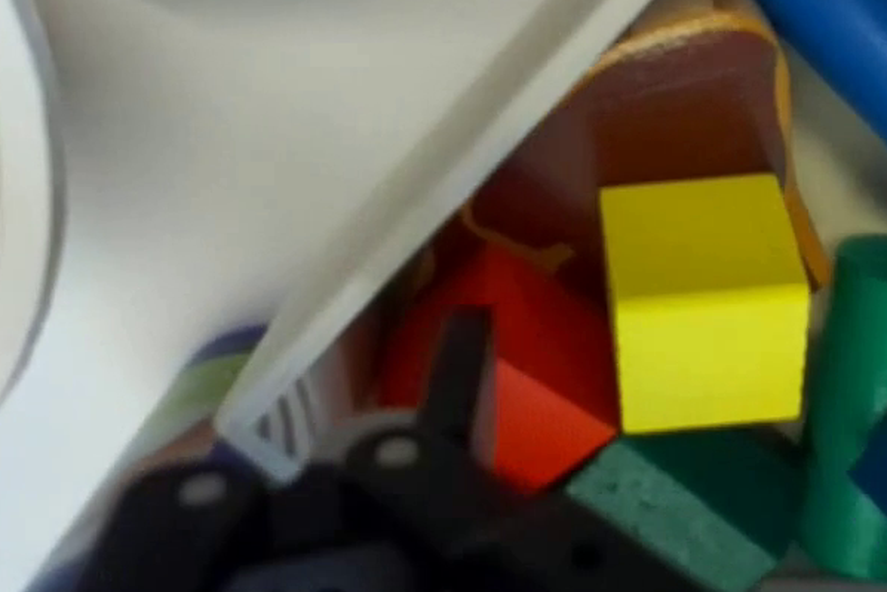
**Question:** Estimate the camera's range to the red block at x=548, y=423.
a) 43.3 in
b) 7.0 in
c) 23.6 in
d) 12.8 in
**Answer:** b) 7.0 in

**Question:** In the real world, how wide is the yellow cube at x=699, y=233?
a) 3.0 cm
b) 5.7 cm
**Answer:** a) 3.0 cm

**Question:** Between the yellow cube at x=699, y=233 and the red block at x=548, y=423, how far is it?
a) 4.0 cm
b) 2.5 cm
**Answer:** a) 4.0 cm

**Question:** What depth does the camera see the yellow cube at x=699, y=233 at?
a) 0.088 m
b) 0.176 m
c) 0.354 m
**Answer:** b) 0.176 m

